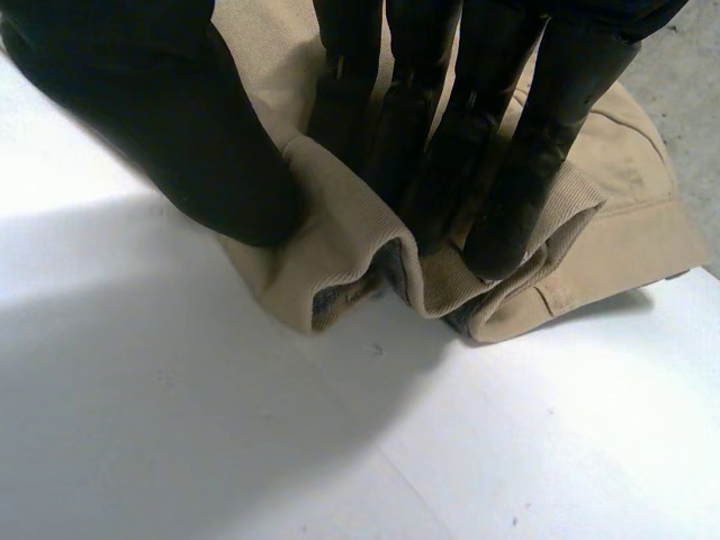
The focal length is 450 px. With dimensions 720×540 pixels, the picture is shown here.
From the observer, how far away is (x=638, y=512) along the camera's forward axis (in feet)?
0.406

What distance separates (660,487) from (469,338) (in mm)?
74

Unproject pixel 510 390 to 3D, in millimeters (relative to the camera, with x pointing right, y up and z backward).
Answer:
(47, -38, -136)

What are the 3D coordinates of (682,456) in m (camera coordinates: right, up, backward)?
(0.116, -0.068, -0.156)

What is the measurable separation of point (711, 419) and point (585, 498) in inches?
4.68

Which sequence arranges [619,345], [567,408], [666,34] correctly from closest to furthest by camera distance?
[567,408] < [619,345] < [666,34]

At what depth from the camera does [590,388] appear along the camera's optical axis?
0.522 feet

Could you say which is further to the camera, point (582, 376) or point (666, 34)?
point (666, 34)

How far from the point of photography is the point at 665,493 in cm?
13.6

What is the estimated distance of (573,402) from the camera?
0.148m

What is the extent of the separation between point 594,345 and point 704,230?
0.422m

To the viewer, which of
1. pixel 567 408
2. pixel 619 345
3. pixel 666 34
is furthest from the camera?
pixel 666 34

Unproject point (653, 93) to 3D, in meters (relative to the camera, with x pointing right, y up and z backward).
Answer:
(0.331, 0.192, -0.489)

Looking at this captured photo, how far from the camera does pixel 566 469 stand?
0.122 meters

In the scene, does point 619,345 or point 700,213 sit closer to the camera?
point 619,345

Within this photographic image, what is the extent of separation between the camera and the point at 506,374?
0.465 ft

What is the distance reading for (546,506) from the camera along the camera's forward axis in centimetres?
11.1

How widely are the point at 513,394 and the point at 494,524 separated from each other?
0.141 ft

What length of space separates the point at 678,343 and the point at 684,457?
10.4 centimetres

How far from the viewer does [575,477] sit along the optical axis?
122 mm

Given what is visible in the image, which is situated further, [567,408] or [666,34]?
[666,34]

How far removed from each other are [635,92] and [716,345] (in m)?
0.352

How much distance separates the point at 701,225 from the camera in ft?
1.601
